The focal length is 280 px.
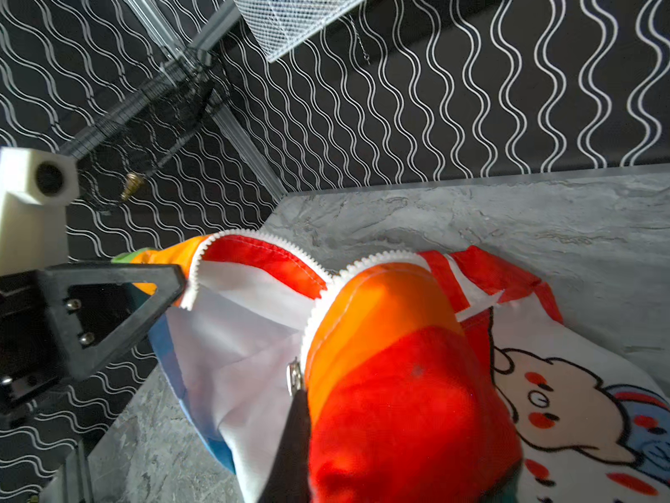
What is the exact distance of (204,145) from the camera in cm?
70.3

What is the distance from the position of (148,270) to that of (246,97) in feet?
2.072

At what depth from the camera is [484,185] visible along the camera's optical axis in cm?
46.7

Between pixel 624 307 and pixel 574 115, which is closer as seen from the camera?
pixel 624 307

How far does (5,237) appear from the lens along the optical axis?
0.498ft

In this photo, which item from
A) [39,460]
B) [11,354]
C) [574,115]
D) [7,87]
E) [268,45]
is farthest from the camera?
[39,460]

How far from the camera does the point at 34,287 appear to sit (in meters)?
0.148

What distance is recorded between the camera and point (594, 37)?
0.328 m

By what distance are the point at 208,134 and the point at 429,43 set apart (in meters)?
0.558

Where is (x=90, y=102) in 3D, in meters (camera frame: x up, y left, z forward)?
(0.281, 0.493, 0.517)

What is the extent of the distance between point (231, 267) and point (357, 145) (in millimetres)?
495

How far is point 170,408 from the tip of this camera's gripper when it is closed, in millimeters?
541

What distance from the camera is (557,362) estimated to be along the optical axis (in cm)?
25.1

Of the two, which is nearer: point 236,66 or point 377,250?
point 377,250

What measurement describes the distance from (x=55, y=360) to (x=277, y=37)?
1.252ft

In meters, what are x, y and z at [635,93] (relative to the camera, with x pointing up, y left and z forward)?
(0.168, -0.339, 0.346)

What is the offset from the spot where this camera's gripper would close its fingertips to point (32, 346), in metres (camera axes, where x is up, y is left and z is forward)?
(-0.003, 0.164, 0.052)

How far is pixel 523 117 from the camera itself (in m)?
0.417

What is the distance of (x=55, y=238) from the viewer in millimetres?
180

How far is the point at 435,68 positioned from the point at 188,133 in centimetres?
49.5

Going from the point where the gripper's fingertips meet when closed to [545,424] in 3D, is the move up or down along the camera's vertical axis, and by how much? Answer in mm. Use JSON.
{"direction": "down", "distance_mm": 69}

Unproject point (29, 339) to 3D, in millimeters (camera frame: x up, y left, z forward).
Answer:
(-47, 174, 146)

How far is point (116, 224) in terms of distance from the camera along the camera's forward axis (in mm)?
574

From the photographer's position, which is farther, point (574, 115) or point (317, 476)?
point (574, 115)

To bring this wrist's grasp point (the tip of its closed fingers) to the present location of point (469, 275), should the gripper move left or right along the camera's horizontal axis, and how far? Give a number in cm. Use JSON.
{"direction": "right", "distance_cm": 15.9}

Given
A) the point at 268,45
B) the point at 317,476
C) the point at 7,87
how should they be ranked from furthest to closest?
the point at 7,87, the point at 268,45, the point at 317,476

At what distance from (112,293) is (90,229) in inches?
20.30
